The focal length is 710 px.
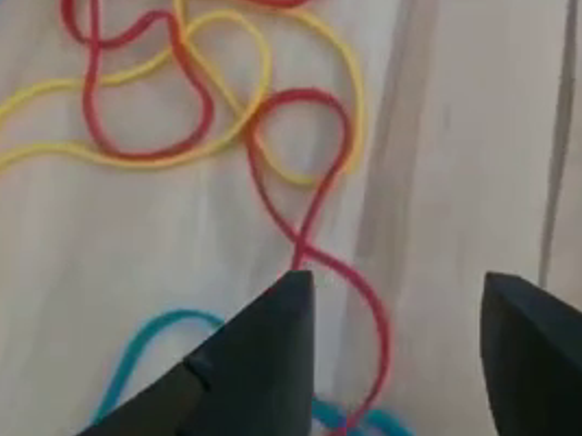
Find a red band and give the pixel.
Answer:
(384, 332)

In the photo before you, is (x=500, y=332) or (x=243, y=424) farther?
(x=500, y=332)

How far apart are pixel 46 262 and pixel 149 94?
0.05 metres

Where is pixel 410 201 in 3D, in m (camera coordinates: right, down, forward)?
(0.029, -0.004, 0.172)

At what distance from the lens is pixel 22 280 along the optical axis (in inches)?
7.27

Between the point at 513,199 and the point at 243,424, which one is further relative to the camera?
the point at 513,199

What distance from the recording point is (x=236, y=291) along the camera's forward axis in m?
0.17

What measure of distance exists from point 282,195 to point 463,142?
1.84 inches

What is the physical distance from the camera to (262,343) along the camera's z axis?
79 mm

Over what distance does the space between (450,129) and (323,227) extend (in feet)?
0.13

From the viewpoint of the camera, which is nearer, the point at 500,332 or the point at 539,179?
the point at 500,332

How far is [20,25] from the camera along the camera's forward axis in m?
0.20

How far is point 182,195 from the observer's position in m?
0.18

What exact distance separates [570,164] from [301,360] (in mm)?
111

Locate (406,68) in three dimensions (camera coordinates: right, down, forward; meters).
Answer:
(0.030, -0.038, 0.180)

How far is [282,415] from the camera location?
7.4 centimetres

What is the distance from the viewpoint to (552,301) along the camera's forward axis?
94 mm

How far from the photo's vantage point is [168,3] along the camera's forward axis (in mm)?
197
